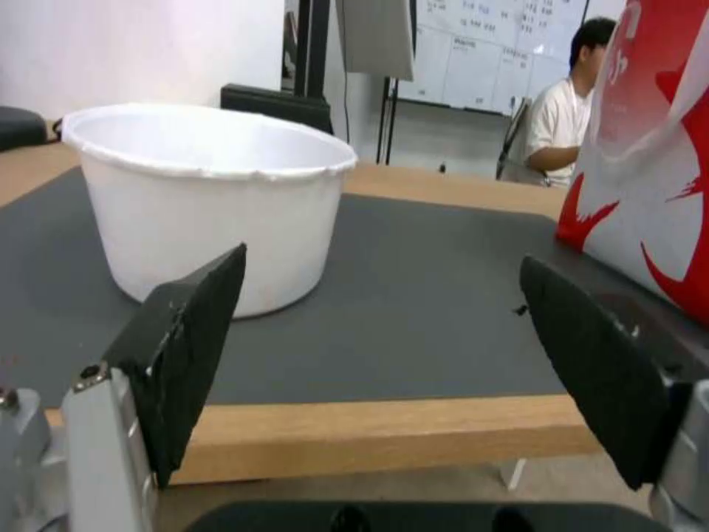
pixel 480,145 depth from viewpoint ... 3189 millimeters.
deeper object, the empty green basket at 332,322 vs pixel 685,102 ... No empty green basket in view.
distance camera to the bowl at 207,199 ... 248 millimeters.
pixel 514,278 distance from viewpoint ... 468 millimeters.
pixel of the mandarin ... No mandarin in this image.
